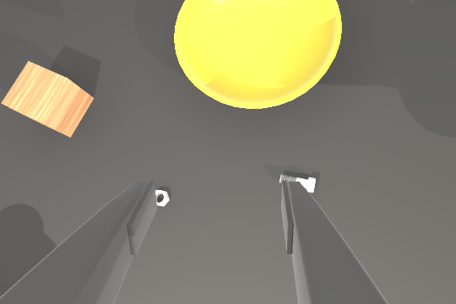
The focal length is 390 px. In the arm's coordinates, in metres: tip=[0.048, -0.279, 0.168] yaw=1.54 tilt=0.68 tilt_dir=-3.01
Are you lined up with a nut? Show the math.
Nut: at (165, 199)
Spot straight below the gripper: (259, 223)
Gap right in the picture ≈ -0.061 m
Gap up in the picture ≈ 0.016 m
Picture right, in the arm's axes = (cos(yaw), sin(yaw)) = (cos(1.54), sin(1.54)) = (0.031, 1.000)
Picture up, in the arm's axes = (-sin(yaw), cos(yaw)) = (-1.000, 0.031)
Move = gap right × picture right + gap up × picture up = -0.061 × (0.031, 1.000) + 0.016 × (-1.000, 0.031) = (-0.018, -0.061) m
Goal = tip + move = (0.048, -0.279) + (-0.018, -0.061) = (0.030, -0.340) m
Distance to move = √((-0.018)² + (-0.061)²) = 0.064 m
Lined up (within 0.02 m)? 0.064 ≥ 0.02, so no
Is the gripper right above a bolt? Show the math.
Bolt: at (305, 181)
Spot straight below the gripper: (259, 223)
Gap right in the picture ≈ 0.029 m
Gap up in the picture ≈ 0.025 m
Picture right, in the arm's axes = (cos(yaw), sin(yaw)) = (cos(1.54), sin(1.54)) = (0.031, 1.000)
Picture up, in the arm's axes = (-sin(yaw), cos(yaw)) = (-1.000, 0.031)
Move = gap right × picture right + gap up × picture up = 0.029 × (0.031, 1.000) + 0.025 × (-1.000, 0.031) = (-0.024, 0.030) m
Goal = tip + move = (0.048, -0.279) + (-0.024, 0.030) = (0.024, -0.249) m
Distance to move = √((-0.024)² + 0.030²) = 0.038 m
Lined up (within 0.02 m)? 0.038 ≥ 0.02, so no
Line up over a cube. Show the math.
Cube: at (48, 99)
Spot straight below the gripper: (259, 223)
Gap right in the picture ≈ -0.132 m
Gap up in the picture ≈ 0.077 m
Picture right, in the arm's axes = (cos(yaw), sin(yaw)) = (cos(1.54), sin(1.54)) = (0.031, 1.000)
Picture up, in the arm's axes = (-sin(yaw), cos(yaw)) = (-1.000, 0.031)
Move = gap right × picture right + gap up × picture up = -0.132 × (0.031, 1.000) + 0.077 × (-1.000, 0.031) = (-0.081, -0.130) m
Goal = tip + move = (0.048, -0.279) + (-0.081, -0.130) = (-0.033, -0.409) m
Distance to move = √((-0.081)² + (-0.130)²) = 0.153 m
Lined up already (within 0.02 m)? 0.153 ≥ 0.02, so no
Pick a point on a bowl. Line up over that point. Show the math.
Bowl: at (257, 47)
Spot straight below the gripper: (259, 223)
Gap right in the picture ≈ -0.002 m
Gap up in the picture ≈ 0.122 m
Picture right, in the arm's axes = (cos(yaw), sin(yaw)) = (cos(1.54), sin(1.54)) = (0.031, 1.000)
Picture up, in the arm's axes = (-sin(yaw), cos(yaw)) = (-1.000, 0.031)
Move = gap right × picture right + gap up × picture up = -0.002 × (0.031, 1.000) + 0.122 × (-1.000, 0.031) = (-0.122, 0.002) m
Goal = tip + move = (0.048, -0.279) + (-0.122, 0.002) = (-0.074, -0.277) m
Distance to move = √((-0.122)² + 0.002²) = 0.122 m
Lined up already (within 0.02 m)? 0.122 ≥ 0.02, so no
